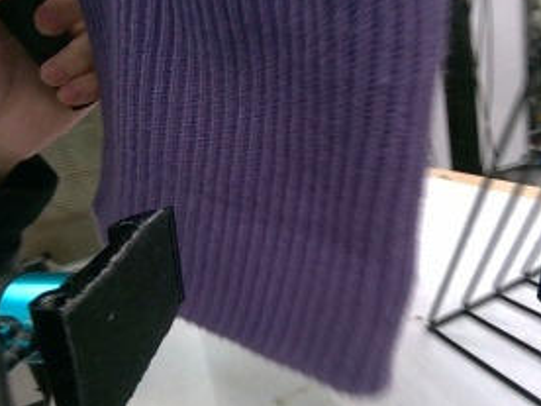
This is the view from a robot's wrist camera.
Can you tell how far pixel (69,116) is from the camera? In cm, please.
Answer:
28.1 cm
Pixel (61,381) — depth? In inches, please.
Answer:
2.5 in
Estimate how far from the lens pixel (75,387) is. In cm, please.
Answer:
6.4 cm
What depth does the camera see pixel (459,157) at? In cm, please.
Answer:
139.4 cm
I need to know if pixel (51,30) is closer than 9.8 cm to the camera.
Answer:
no
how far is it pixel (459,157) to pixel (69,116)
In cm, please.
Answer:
135.8 cm
